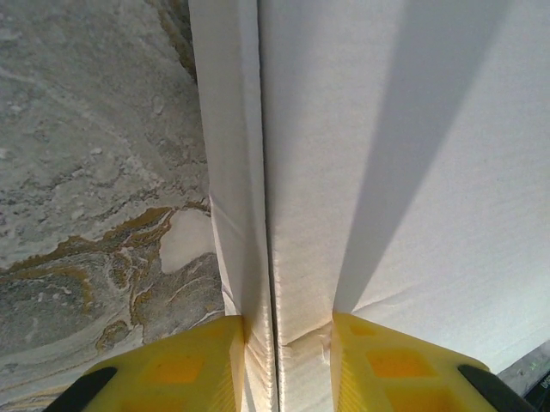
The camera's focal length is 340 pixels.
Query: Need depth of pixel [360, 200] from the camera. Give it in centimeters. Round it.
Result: Around 8 centimeters
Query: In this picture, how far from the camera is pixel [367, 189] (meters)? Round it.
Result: Around 0.08 meters
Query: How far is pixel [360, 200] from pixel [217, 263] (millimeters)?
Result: Around 47 millimeters
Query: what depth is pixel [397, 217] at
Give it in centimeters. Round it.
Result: Around 9 centimeters
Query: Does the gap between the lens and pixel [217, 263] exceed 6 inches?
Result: No
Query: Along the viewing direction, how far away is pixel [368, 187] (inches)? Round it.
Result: Around 3 inches
